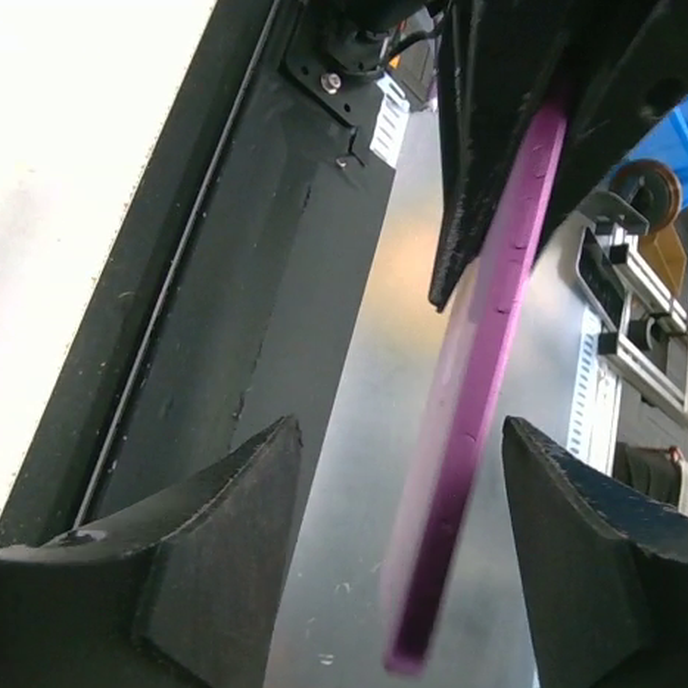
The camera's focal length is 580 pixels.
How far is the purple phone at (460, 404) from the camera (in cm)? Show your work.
True size ≈ 12.7 cm
Edge pixels: (390, 669), (538, 112)
Size in pixels = √((538 − 390)² + (669 − 112)²) = 576 px
Depth = focal length × true size ÷ size in pixels = 580 × 12.7 ÷ 576 = 12.8 cm
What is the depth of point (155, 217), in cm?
32.2
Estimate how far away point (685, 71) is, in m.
0.116
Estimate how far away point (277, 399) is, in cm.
36.7
